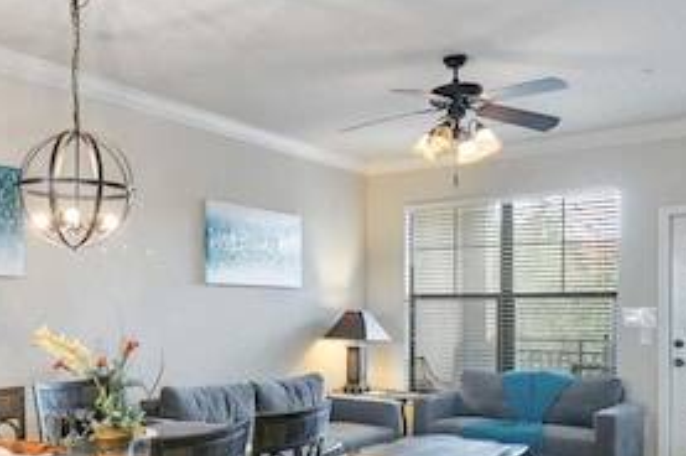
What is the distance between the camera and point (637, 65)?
489 cm

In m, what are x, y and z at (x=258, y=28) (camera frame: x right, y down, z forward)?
(-0.43, -0.95, 4.00)

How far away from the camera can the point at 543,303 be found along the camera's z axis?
667 centimetres

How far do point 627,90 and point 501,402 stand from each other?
2.43 meters

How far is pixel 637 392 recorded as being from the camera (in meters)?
6.15

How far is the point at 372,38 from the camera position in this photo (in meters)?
4.22

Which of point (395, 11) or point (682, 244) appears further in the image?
point (682, 244)

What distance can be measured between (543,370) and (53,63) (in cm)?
436

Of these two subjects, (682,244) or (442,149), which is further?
(682,244)

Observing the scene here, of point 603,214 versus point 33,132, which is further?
point 603,214

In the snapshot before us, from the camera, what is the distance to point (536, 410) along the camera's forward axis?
20.1ft

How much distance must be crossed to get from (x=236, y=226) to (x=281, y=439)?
11.0 feet

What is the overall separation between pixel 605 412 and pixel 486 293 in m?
1.67

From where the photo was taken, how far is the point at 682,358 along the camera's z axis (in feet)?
20.0

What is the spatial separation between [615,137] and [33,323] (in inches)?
178

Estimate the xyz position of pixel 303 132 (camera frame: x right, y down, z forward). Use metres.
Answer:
(-0.33, -0.70, 6.18)

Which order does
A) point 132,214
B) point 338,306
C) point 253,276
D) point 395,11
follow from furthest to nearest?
point 338,306
point 253,276
point 132,214
point 395,11

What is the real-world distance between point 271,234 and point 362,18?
243cm

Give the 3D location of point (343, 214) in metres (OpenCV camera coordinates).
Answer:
(-0.03, -0.10, 7.12)

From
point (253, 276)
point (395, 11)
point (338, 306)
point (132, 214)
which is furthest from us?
point (338, 306)

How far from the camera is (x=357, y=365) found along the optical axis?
6615 mm

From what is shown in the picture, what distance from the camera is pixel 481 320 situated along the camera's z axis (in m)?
6.91

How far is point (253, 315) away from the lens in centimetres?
586
